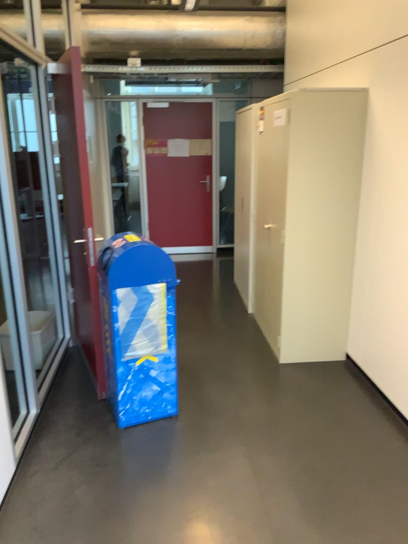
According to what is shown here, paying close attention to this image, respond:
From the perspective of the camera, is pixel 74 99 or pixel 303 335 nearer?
pixel 74 99

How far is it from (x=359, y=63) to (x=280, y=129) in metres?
0.64

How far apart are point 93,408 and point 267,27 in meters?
4.12

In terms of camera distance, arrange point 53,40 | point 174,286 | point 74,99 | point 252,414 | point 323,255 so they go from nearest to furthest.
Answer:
point 74,99, point 252,414, point 323,255, point 174,286, point 53,40

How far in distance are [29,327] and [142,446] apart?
1162 mm

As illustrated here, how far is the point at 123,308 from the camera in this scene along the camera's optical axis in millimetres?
2461

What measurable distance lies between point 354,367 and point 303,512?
141 cm

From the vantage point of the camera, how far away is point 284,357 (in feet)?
11.1

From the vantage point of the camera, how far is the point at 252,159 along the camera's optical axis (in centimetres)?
392

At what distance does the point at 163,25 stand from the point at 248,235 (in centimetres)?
229

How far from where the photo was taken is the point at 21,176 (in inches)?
130

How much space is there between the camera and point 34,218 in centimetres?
336

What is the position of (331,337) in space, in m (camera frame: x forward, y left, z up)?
(3.39, -0.96, -0.54)

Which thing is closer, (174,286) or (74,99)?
(74,99)

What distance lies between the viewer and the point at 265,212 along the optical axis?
142 inches

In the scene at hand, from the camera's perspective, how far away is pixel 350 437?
2.53 m

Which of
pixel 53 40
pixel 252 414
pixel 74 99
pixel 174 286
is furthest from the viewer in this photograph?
pixel 53 40

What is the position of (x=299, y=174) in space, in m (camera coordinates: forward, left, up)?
(3.04, -0.65, 0.61)

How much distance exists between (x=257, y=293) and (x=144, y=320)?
156 cm

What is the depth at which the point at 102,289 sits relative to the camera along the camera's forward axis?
264 cm

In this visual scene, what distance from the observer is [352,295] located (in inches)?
126

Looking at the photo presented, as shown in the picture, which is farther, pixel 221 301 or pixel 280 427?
pixel 221 301

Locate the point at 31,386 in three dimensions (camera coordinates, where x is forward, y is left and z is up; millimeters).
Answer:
(2604, 984, -693)
